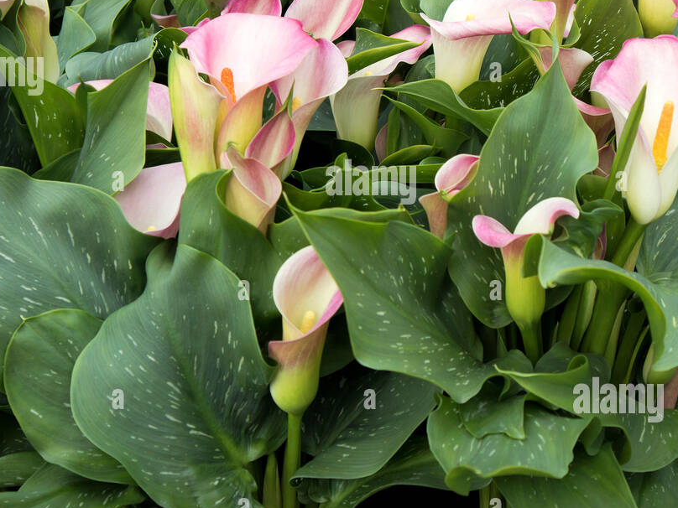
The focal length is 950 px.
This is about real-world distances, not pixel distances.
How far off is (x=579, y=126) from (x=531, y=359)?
178 mm

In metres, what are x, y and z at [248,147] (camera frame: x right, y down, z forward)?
(-0.06, -0.08, 0.68)

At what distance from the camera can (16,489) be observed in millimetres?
807

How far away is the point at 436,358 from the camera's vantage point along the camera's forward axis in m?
0.66

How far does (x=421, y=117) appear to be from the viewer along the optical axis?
0.80m

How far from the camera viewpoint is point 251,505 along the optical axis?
701mm

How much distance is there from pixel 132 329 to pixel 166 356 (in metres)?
0.03

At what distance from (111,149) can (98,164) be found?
2cm

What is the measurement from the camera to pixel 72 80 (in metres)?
0.87

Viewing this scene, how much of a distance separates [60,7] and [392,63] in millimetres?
599

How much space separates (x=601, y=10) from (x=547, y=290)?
0.29 m

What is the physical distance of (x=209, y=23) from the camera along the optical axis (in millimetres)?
692

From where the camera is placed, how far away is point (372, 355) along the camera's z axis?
63 centimetres

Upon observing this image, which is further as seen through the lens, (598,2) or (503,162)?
(598,2)

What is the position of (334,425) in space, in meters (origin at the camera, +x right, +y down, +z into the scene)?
(0.00, 0.13, 0.75)

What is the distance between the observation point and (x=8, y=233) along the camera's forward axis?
0.70m

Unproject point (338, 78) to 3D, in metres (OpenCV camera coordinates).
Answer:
(0.00, -0.14, 0.73)

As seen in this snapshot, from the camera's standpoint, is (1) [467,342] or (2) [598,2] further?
(2) [598,2]

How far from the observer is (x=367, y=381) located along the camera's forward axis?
74cm

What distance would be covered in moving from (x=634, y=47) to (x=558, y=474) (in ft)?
0.99

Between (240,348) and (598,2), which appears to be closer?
(240,348)
